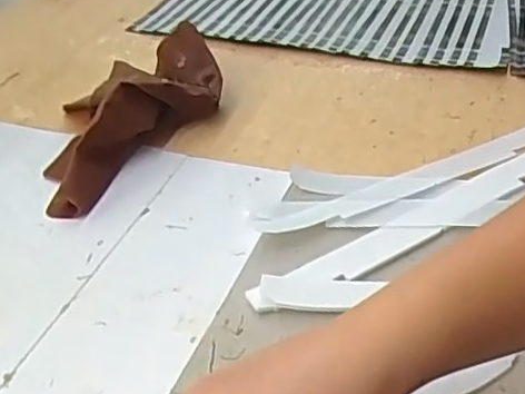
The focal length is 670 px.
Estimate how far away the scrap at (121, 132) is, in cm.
53.7
